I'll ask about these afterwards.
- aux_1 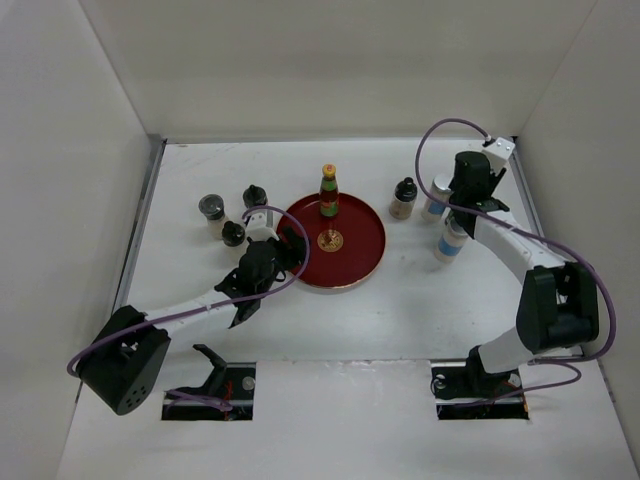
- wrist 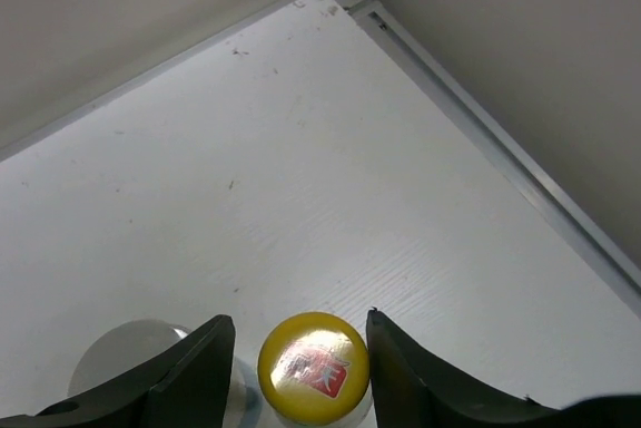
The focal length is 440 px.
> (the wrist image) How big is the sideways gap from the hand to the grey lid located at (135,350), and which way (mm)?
64 mm to the left
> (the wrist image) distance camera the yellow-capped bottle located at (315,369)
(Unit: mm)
123 mm
